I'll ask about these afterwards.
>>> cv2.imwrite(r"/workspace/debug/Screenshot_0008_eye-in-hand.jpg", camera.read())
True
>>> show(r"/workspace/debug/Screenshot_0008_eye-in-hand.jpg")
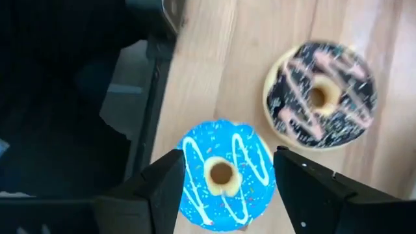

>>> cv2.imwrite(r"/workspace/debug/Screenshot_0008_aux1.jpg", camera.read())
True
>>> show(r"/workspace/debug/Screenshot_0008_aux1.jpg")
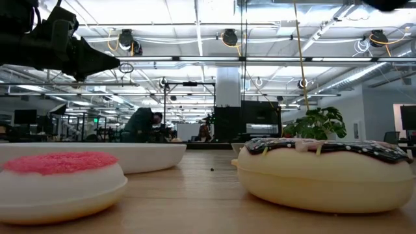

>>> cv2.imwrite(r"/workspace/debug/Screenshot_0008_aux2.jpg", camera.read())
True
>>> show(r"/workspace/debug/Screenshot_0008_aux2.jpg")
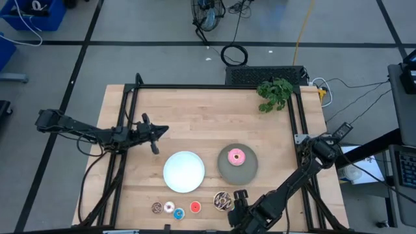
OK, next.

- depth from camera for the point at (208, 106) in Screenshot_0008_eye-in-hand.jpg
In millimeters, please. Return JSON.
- {"estimate_mm": 178}
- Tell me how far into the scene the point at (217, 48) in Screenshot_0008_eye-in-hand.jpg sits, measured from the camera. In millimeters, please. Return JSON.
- {"estimate_mm": 179}
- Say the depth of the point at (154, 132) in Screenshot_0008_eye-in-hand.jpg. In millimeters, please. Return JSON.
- {"estimate_mm": 180}
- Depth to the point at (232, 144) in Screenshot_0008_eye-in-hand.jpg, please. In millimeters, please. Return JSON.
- {"estimate_mm": 151}
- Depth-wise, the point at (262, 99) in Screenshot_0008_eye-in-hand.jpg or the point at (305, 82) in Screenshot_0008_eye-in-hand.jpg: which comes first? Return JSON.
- {"estimate": "point at (305, 82) in Screenshot_0008_eye-in-hand.jpg"}
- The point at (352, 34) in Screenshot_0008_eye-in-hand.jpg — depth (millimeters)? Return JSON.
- {"estimate_mm": 177}
